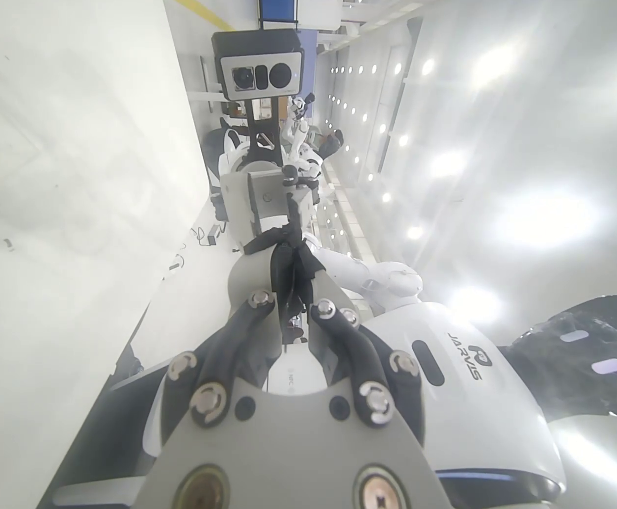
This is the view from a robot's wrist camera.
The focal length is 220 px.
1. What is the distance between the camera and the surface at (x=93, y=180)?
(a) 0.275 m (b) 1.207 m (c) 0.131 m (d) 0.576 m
(a)
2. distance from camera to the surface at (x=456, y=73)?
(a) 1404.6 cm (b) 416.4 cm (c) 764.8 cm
(b)
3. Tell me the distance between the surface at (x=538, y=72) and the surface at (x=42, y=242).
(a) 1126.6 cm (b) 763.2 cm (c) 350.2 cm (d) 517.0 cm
(d)
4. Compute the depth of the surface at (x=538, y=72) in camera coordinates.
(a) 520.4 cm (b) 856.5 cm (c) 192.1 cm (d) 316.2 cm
(d)
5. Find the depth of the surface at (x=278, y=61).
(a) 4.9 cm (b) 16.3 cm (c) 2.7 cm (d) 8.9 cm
(b)
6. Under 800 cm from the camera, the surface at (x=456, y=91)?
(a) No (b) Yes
(b)
